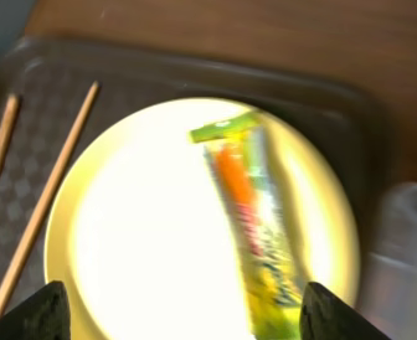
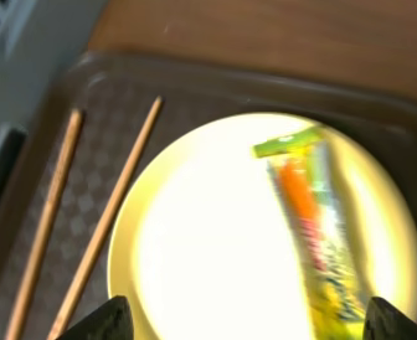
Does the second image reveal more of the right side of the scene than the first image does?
no
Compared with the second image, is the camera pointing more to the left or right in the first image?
right
